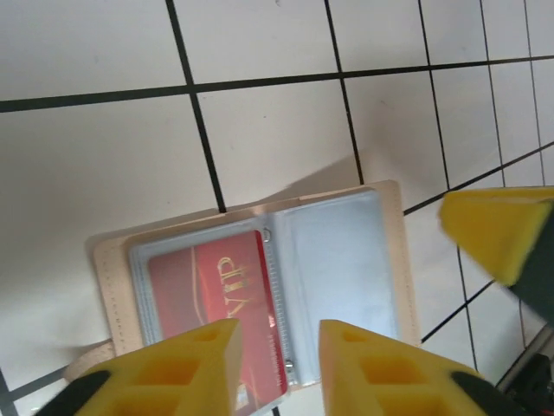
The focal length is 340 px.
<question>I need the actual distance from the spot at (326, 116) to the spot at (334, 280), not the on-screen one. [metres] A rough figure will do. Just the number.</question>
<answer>0.10</answer>
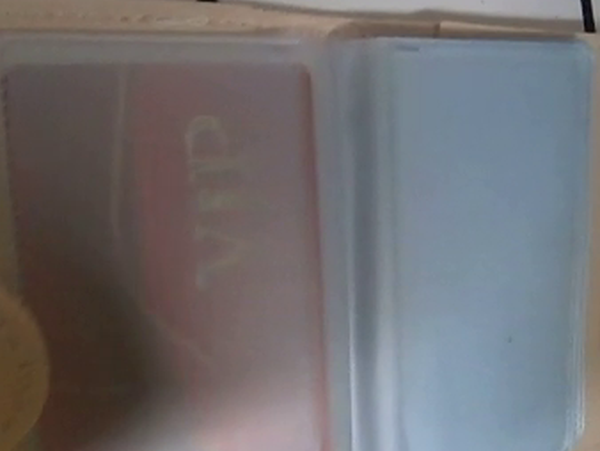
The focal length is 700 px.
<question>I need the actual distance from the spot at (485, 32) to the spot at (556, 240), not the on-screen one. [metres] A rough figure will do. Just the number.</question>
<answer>0.05</answer>
